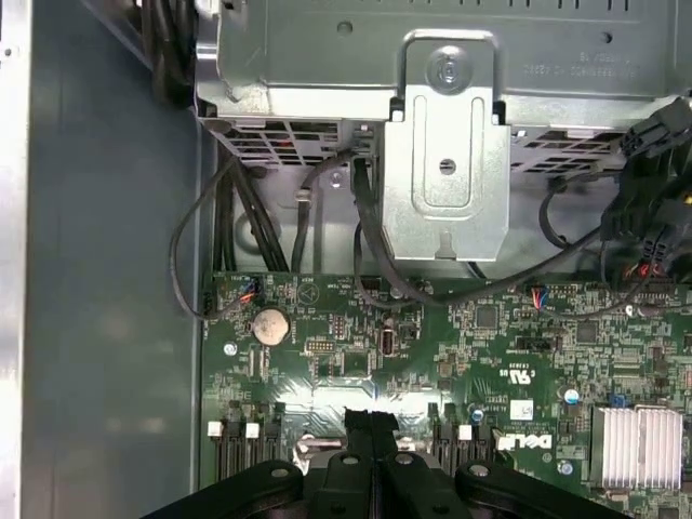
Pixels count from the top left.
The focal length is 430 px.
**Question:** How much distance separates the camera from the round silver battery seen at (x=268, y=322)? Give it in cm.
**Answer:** ~24.1 cm

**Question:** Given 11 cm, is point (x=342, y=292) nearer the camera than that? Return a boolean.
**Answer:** false

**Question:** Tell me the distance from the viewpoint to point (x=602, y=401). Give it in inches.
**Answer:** ~9.8 in

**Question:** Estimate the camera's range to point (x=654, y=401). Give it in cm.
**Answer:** ~24.7 cm

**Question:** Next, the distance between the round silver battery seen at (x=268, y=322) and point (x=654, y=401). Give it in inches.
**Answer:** ~9.0 in

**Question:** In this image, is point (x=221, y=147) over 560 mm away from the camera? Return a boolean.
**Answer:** false

